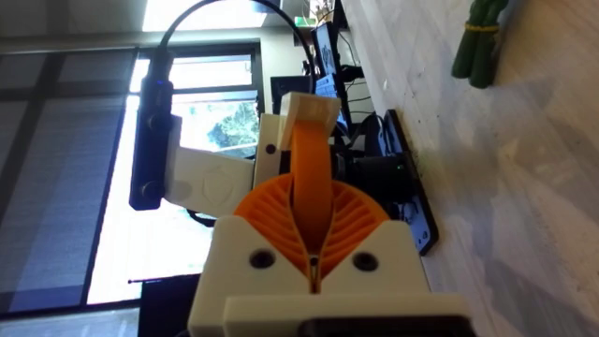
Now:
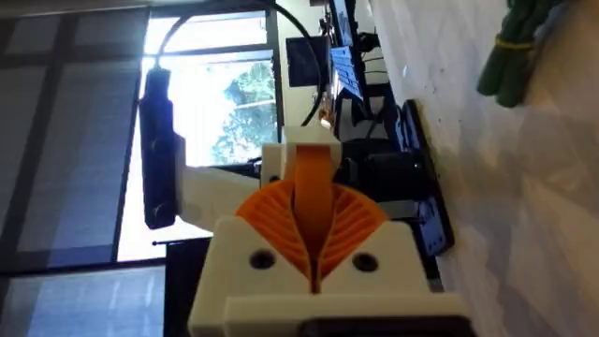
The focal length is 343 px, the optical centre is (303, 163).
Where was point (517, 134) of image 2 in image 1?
[490, 114]
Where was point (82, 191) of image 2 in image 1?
[55, 228]
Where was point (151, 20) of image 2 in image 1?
[138, 60]
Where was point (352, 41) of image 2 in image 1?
[335, 70]
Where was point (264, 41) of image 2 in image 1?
[249, 83]
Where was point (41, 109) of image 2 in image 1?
[18, 145]
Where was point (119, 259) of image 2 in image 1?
[89, 302]
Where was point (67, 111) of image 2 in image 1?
[46, 147]
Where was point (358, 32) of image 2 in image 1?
[341, 63]
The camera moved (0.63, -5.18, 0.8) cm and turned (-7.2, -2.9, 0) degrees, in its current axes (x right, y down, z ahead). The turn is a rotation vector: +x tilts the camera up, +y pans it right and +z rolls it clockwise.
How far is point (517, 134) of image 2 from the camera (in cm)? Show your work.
Match in image 1: (490, 114)
Lens distortion: small
Corrected for the turn = (490, 114) rotated by (7.2, 2.9, 0) degrees = (519, 67)
Parallax in y = 67 - 134 = -67 px
Pixels from centre = 67 - 163 = -96 px
Depth = (focal length * move down - pixels from centre * move ahead) / parallax = (343 * (-5.18) - (-96) * 0.8) / (-67) = (-1776.74 - (-76.8)) / (-67) = -1699.94 / (-67) = 25.4 cm
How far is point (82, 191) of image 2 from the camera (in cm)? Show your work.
Match in image 1: (55, 228)
Lens distortion: small
Corrected for the turn = (55, 228) rotated by (7.2, 2.9, 0) degrees = (84, 183)
Parallax in y = 183 - 191 = -8 px, too small to triangulate
Depth by eye ~ 226.2 cm
